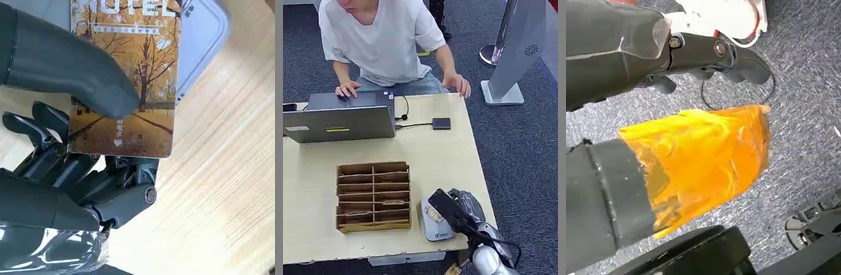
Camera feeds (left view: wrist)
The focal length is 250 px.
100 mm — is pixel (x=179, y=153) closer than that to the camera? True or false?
false
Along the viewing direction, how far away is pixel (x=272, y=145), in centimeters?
22.7 cm
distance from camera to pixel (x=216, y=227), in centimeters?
26.0 cm
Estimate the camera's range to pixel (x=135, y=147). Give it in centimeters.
12.5 cm
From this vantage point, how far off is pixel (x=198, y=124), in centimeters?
20.4 cm
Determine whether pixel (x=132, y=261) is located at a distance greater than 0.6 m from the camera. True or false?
false
